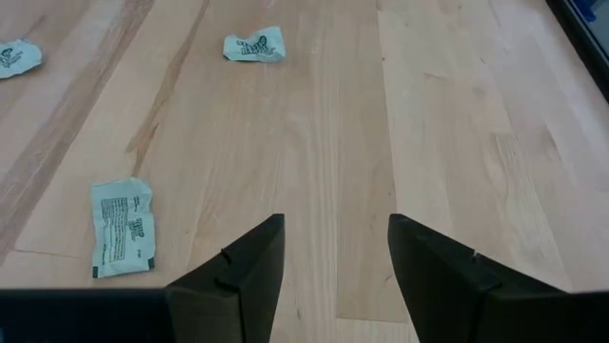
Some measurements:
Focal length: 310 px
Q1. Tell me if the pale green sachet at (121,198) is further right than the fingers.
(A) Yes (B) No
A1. (B) No

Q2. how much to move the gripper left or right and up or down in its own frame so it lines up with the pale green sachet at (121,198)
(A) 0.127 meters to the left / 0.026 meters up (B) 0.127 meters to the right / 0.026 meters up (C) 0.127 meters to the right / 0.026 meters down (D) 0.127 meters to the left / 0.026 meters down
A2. (D) 0.127 meters to the left / 0.026 meters down

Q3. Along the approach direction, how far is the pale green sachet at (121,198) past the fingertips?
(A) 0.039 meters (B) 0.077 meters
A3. (B) 0.077 meters

